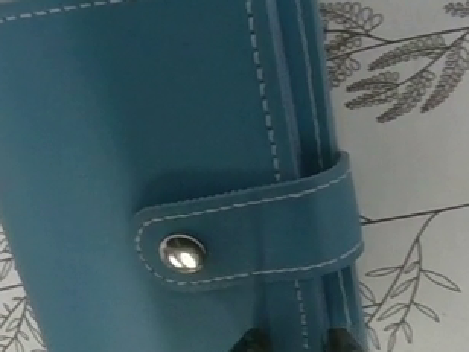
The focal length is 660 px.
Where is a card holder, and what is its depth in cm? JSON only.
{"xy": [140, 84], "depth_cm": 12.4}
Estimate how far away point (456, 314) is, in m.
0.15
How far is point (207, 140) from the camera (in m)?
0.13
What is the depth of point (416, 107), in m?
0.14
